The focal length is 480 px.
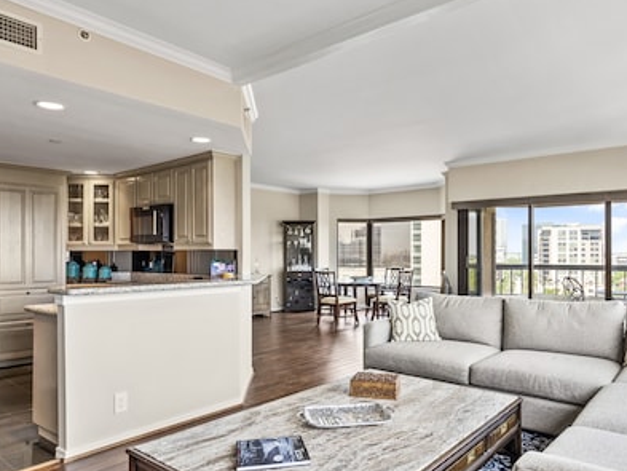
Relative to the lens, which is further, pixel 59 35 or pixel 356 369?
pixel 356 369

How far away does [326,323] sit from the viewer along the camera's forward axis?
8.33m

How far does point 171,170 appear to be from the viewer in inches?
204

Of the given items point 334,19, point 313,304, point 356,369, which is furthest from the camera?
point 313,304

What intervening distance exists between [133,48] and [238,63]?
684 millimetres

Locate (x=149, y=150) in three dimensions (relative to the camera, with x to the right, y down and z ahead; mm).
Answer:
(-1515, -778, 4580)

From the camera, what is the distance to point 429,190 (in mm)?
9530

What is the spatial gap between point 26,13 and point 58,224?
3.68 m

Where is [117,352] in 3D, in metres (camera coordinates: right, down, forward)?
(-1.27, 0.77, 3.17)

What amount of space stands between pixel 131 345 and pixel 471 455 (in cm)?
228

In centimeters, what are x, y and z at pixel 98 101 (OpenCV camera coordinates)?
(-131, -81, 304)

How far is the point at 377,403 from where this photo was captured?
2.32 meters

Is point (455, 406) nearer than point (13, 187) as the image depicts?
Yes

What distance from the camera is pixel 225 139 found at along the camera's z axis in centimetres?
400

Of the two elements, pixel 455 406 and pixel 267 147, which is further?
pixel 267 147

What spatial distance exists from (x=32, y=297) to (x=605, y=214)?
690 cm

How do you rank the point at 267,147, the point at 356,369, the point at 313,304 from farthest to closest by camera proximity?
the point at 313,304, the point at 267,147, the point at 356,369

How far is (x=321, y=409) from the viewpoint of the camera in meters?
2.21

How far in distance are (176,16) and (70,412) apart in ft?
7.88

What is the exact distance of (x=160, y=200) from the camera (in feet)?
17.6

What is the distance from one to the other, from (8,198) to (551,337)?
18.2ft

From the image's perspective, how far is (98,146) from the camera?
4.37 meters

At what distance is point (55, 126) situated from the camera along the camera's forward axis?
372 cm
